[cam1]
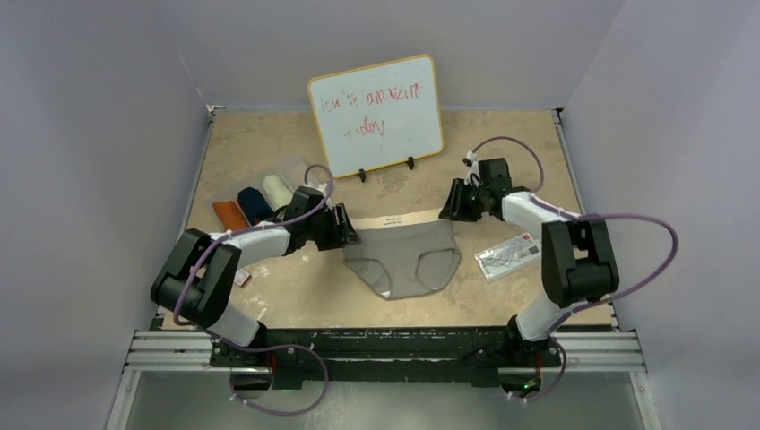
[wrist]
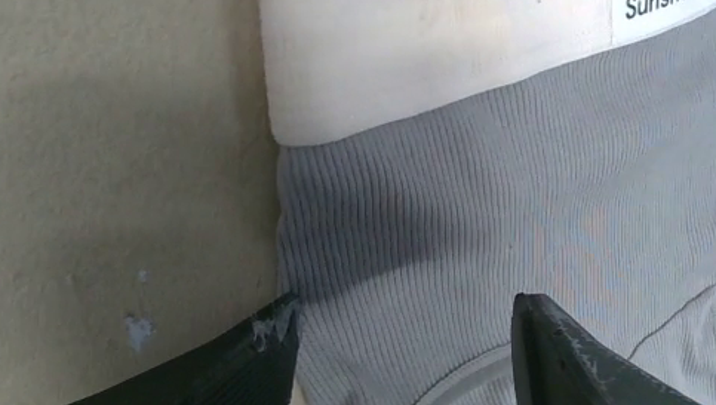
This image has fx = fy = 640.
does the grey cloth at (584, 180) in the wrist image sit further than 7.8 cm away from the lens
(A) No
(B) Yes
(B)
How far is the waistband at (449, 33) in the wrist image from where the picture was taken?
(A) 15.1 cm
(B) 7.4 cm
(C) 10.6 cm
(A)
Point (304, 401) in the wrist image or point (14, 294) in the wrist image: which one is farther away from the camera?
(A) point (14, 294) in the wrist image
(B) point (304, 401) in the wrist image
(B)
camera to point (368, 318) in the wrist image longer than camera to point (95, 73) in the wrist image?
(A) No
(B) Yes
(B)
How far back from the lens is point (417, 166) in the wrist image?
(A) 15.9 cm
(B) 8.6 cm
(A)
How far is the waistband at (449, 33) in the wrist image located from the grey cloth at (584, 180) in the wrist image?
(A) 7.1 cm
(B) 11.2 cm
(A)
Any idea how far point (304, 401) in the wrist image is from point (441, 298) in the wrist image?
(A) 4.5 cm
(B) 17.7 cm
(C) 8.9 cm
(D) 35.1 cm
(A)
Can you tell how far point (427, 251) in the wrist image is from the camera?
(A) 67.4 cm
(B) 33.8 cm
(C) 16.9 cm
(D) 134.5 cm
(C)
